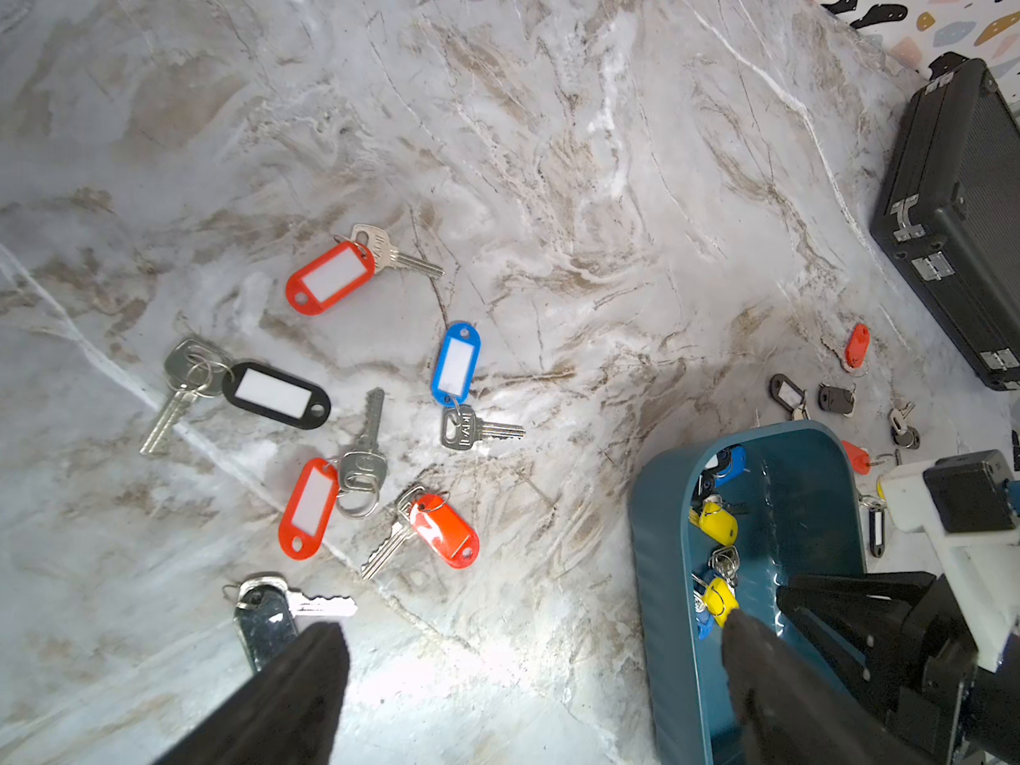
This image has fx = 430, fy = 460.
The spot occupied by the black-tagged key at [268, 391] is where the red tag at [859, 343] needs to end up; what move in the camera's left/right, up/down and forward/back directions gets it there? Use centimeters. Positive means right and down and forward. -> -45.1, 4.7, -21.4
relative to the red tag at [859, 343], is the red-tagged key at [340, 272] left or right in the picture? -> left
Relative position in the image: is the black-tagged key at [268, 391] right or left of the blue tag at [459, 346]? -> left
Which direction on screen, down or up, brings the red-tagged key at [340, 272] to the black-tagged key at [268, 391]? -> down
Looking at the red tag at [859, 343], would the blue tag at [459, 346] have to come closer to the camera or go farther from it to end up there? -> farther
